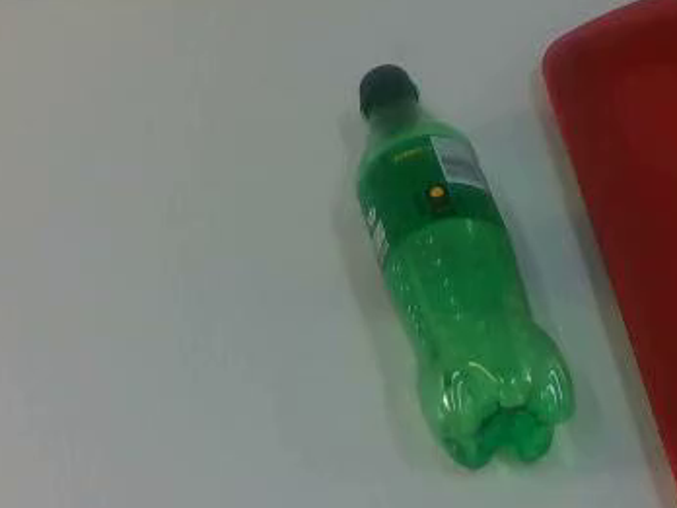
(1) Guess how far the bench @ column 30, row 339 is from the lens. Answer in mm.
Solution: 557 mm
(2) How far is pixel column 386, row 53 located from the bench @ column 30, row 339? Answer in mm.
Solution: 277 mm
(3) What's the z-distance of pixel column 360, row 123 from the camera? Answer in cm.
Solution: 66.2 cm
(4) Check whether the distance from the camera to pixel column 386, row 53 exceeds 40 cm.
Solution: yes
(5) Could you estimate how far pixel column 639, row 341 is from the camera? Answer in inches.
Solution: 20.2 in
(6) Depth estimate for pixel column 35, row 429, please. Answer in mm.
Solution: 517 mm
